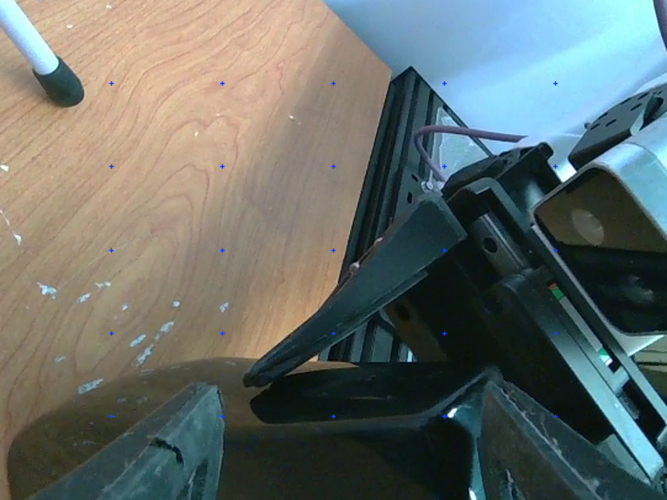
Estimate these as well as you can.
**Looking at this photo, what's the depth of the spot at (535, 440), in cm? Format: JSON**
{"value_cm": 6.8}

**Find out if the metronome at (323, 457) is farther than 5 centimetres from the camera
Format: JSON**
{"value": true}

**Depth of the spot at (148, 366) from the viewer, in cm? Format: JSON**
{"value_cm": 26.1}

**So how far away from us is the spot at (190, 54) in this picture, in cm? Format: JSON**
{"value_cm": 37.9}

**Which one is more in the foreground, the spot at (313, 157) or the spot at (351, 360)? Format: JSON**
{"value": "spot at (351, 360)"}

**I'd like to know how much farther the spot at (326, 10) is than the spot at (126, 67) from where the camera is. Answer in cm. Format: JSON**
{"value_cm": 23.4}

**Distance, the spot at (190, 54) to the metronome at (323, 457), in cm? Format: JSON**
{"value_cm": 35.5}

